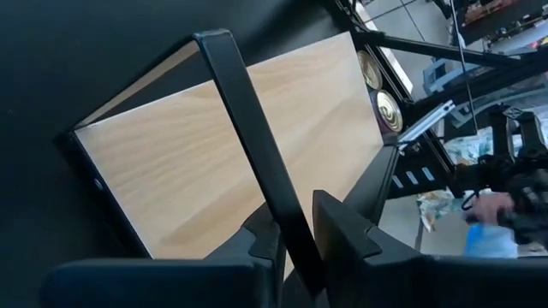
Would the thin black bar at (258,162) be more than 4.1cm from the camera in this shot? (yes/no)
Yes

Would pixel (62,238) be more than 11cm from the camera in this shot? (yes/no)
Yes

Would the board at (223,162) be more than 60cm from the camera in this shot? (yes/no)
No

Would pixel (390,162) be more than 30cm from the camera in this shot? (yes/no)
Yes

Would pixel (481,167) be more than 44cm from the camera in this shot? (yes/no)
Yes

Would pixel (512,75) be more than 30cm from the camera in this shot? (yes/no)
Yes

